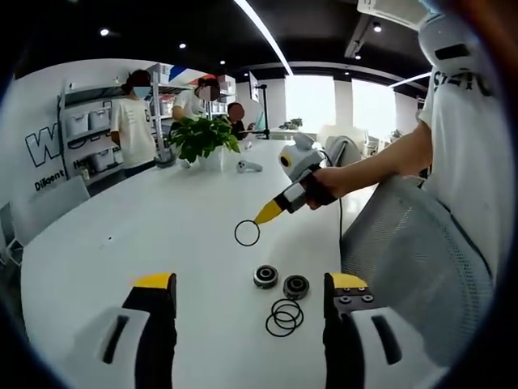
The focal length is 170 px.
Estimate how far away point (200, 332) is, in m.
0.18
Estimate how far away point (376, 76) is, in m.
3.41
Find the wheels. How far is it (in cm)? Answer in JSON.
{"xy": [265, 276], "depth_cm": 25.8}
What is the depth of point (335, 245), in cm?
34.0
